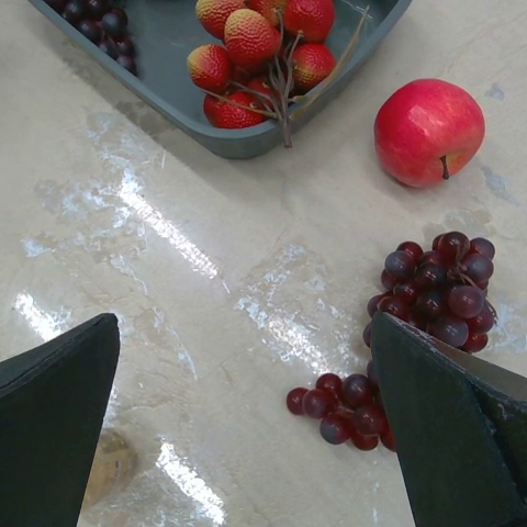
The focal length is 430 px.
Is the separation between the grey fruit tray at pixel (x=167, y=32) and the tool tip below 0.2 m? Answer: no
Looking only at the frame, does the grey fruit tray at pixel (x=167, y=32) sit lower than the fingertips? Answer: no
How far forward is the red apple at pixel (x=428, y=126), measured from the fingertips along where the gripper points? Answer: 19.2 cm
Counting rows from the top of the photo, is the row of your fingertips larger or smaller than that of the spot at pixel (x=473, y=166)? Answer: larger
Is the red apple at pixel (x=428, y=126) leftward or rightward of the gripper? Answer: right
